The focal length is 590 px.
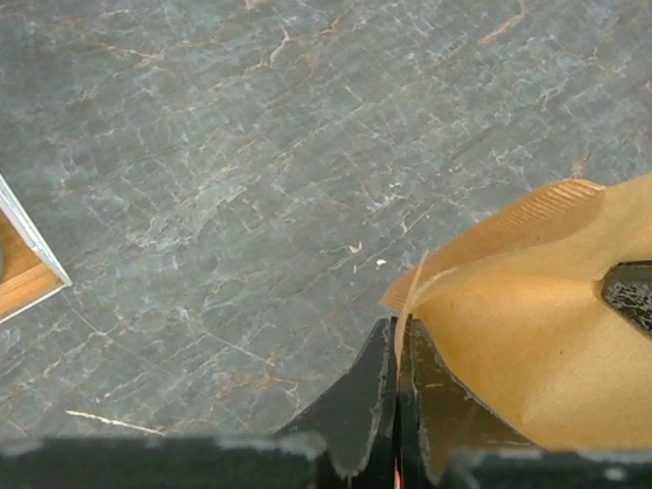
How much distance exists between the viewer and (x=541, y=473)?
31 millimetres

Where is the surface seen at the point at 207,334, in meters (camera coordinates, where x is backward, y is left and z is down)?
(-0.463, 0.088, 0.069)

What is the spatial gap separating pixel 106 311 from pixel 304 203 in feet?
0.575

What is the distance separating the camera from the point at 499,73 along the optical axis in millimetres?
598

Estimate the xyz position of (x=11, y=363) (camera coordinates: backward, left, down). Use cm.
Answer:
(-44.2, 21.7, 8.4)

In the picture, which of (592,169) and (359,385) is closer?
(359,385)

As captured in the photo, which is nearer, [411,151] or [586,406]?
[586,406]

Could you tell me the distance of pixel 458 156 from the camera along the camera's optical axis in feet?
1.811

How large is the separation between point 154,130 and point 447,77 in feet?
0.924

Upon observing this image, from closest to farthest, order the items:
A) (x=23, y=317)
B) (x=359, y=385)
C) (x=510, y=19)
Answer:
(x=359, y=385)
(x=23, y=317)
(x=510, y=19)

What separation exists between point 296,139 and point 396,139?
0.092 meters

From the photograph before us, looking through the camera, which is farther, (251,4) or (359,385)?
(251,4)

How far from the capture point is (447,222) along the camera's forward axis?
52.4cm

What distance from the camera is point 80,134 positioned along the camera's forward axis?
51.6cm

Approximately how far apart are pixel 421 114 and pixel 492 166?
85 millimetres

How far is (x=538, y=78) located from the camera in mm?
602

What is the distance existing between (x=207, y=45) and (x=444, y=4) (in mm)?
252

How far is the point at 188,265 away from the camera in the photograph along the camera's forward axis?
0.483 metres

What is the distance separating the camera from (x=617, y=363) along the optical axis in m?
0.149

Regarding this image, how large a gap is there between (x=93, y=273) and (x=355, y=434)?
433 millimetres

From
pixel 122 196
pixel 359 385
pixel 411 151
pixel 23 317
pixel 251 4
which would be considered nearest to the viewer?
pixel 359 385

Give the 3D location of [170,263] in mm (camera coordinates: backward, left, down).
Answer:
(-482, 119, 15)

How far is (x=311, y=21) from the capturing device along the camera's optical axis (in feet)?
1.948
